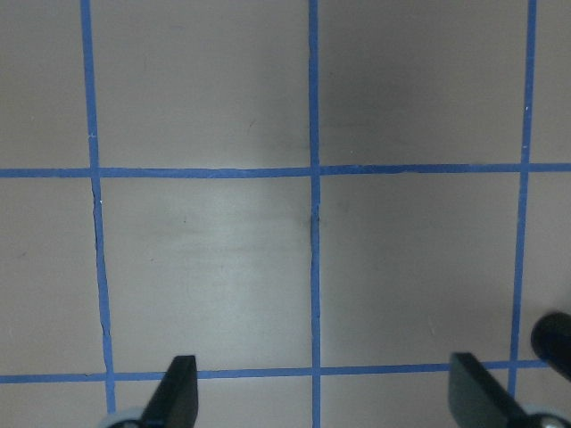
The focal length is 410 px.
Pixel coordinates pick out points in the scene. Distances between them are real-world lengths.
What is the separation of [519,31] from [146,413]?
0.518 meters

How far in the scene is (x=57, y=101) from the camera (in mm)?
442

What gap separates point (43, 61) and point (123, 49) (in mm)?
86

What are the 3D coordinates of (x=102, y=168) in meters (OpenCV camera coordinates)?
(-0.206, -0.049, 0.453)

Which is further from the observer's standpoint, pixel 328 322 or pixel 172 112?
pixel 328 322

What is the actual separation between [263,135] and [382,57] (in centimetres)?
15.5

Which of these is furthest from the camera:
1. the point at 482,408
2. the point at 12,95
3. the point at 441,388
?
the point at 441,388

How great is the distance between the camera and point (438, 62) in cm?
45.4

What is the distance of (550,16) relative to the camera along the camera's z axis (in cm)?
45.3

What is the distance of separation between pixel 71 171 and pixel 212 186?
154mm

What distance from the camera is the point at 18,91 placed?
43.9 centimetres

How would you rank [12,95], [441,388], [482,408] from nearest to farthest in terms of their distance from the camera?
[482,408], [12,95], [441,388]

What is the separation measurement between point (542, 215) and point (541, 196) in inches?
0.88

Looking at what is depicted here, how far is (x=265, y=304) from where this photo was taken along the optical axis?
479 mm

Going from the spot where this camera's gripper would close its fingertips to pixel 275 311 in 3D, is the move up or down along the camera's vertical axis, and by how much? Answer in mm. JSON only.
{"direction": "down", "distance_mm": 56}

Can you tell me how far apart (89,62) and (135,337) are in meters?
0.309

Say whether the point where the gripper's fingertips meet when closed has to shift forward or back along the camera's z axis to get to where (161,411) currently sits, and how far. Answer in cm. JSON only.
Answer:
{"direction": "back", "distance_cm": 5.0}

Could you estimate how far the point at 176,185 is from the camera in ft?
1.505

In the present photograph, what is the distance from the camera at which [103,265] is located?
0.466m

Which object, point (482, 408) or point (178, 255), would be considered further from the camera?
point (178, 255)

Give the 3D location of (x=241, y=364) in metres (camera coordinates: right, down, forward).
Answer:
(-0.057, 0.178, 0.487)

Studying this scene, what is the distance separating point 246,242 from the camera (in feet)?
1.540

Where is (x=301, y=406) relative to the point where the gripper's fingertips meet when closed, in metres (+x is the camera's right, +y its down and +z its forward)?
(0.002, 0.174, 0.336)

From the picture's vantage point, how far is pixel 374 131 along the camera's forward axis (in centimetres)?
46.0

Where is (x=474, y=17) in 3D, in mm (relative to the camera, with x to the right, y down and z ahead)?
(202, -214, 450)

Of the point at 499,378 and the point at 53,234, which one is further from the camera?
the point at 499,378

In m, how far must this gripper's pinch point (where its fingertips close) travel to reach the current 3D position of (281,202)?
0.314
